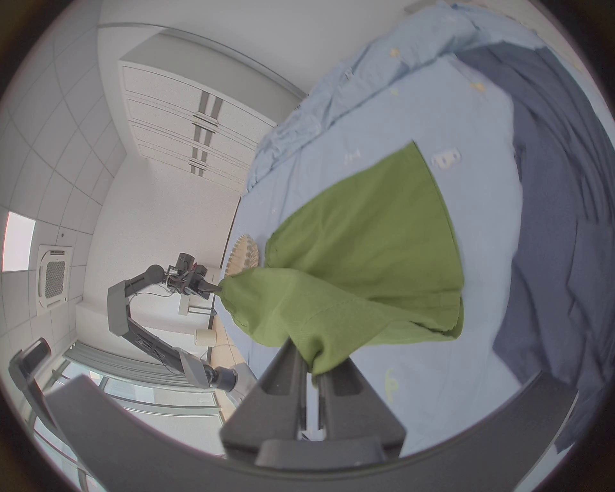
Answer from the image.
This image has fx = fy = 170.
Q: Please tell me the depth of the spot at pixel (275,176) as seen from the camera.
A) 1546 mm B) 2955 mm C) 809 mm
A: C
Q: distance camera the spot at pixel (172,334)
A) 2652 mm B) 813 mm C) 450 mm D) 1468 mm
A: A
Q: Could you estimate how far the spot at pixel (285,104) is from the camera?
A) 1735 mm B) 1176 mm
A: B
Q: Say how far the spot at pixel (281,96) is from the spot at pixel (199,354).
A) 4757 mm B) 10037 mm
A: A
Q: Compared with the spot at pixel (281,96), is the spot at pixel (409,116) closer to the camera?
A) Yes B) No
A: A
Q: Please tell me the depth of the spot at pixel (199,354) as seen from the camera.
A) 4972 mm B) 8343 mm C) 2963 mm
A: C
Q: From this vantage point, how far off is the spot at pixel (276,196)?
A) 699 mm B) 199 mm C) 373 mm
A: A
